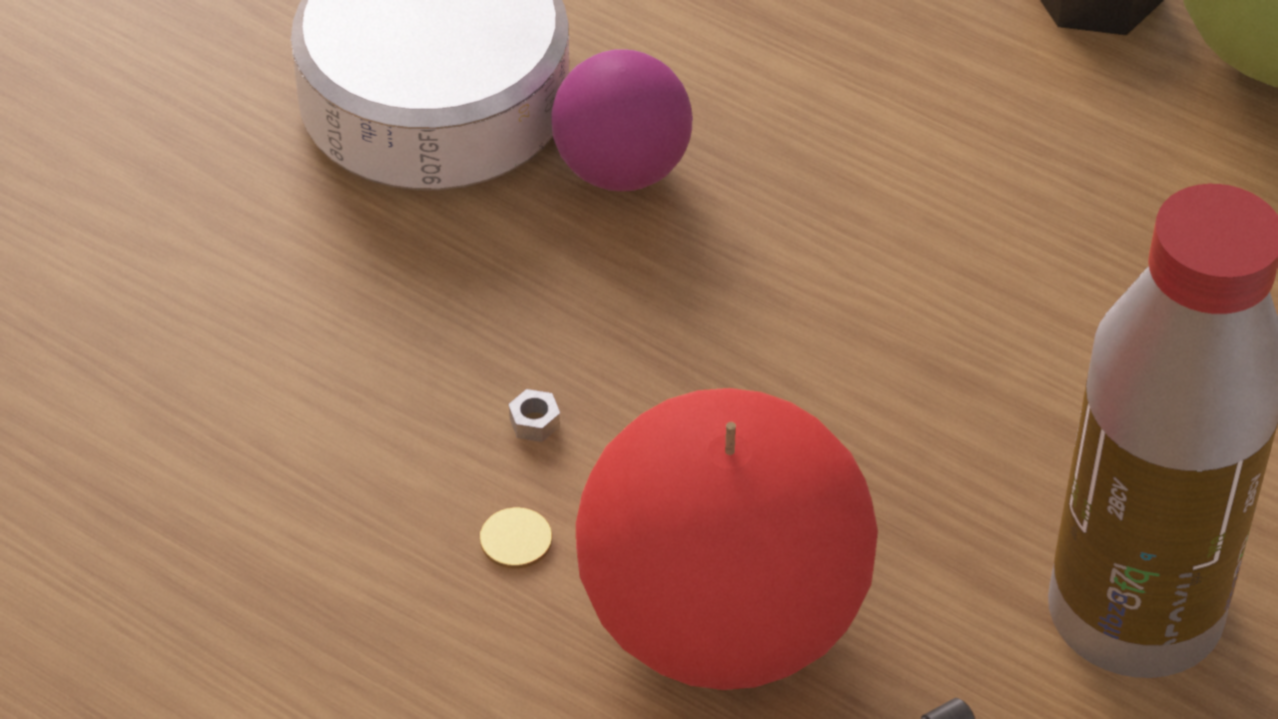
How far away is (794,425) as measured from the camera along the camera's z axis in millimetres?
761

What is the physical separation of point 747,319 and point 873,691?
0.14 metres

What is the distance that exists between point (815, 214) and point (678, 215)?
0.04 metres

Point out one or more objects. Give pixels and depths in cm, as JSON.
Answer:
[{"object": "bottle", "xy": [1172, 440], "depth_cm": 71.8}, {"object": "can", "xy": [429, 85], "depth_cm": 88.9}]

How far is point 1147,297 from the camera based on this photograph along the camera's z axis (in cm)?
70.9

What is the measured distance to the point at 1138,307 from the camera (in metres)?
0.71

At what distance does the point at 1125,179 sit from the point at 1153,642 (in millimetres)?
186

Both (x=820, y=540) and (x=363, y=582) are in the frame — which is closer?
(x=820, y=540)

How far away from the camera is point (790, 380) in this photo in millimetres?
860

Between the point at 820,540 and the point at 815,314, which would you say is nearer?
the point at 820,540

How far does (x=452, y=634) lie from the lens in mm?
801

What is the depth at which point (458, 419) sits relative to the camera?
2.788 feet

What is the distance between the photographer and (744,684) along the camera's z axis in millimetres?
764

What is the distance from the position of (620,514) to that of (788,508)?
0.04 m

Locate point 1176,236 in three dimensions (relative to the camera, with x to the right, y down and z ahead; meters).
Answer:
(0.126, -0.029, 0.693)

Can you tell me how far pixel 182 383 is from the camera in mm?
858

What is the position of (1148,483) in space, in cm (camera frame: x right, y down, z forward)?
(12.6, 3.1, 73.2)
